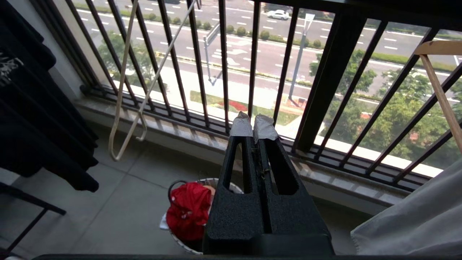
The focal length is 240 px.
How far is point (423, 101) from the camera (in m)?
0.802
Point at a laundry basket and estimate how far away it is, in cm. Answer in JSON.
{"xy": [210, 181], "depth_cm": 115.2}
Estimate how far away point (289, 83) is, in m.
0.969
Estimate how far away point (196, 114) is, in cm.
139.2
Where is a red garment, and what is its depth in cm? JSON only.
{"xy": [188, 209], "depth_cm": 97.0}
